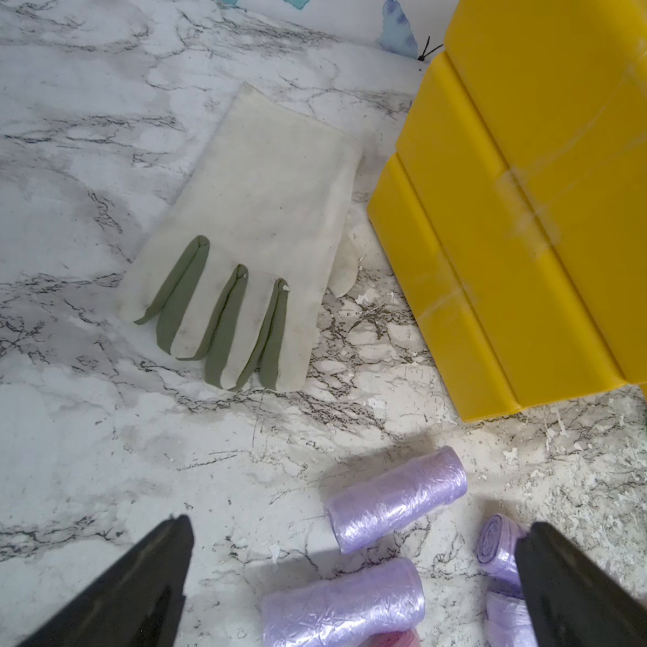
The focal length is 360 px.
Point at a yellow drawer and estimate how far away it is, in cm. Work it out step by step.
Pixel: (452, 333)
Opposite edges: (378, 181), (492, 416)
Size in the image = sqrt((492 - 378)^2 + (416 - 181)^2) = 261 px
Physical size ≈ 19.7 cm
Depth = focal length * physical size / size in the image = 360 * 19.7 / 261 = 27.2 cm
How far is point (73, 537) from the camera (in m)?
0.222
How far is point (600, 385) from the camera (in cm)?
18.0
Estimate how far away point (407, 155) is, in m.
0.264
